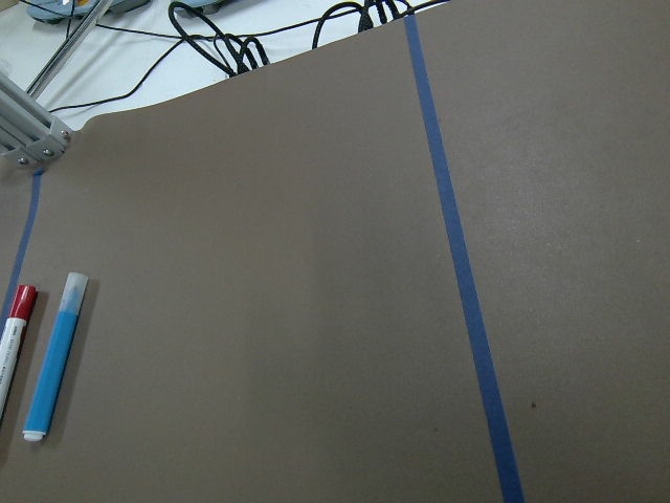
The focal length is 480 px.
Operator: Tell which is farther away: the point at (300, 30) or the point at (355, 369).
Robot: point at (300, 30)
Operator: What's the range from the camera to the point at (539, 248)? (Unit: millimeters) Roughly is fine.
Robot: 302
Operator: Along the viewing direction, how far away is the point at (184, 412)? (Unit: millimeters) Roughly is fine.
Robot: 332
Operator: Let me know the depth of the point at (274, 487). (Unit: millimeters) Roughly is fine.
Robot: 289
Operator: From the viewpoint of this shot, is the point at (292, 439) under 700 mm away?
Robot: yes
